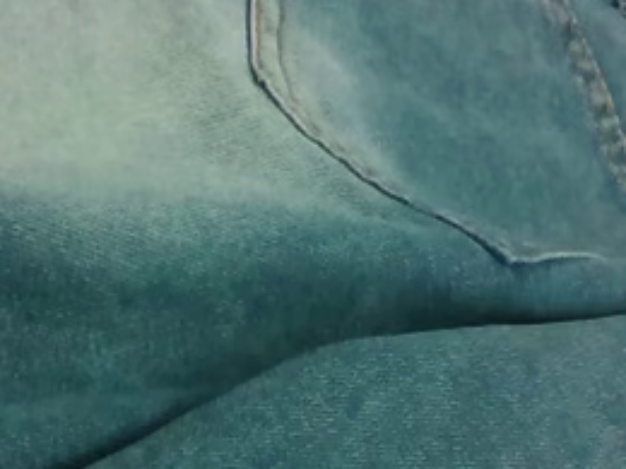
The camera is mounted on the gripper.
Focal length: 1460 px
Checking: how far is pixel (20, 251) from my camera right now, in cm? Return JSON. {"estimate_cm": 23.5}
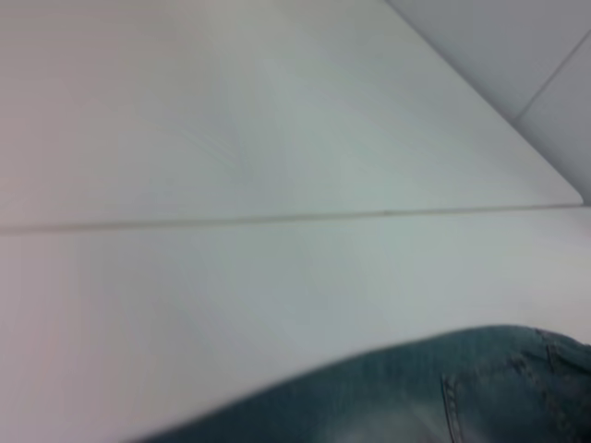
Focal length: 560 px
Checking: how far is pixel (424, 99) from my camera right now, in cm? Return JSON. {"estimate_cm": 79.8}
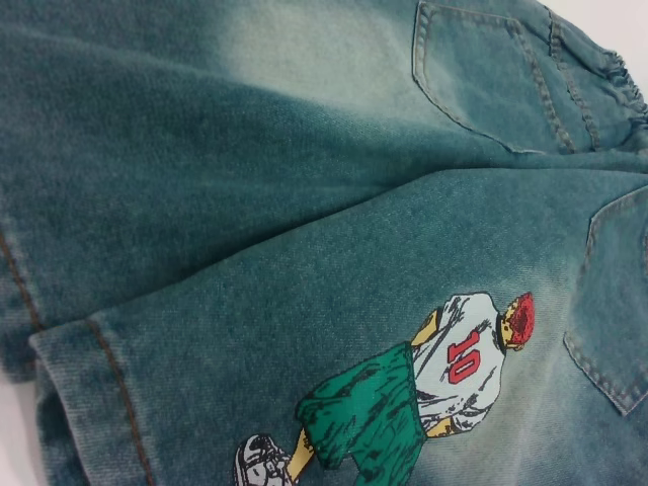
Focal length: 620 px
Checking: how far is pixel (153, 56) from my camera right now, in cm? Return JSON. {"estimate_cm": 23.4}
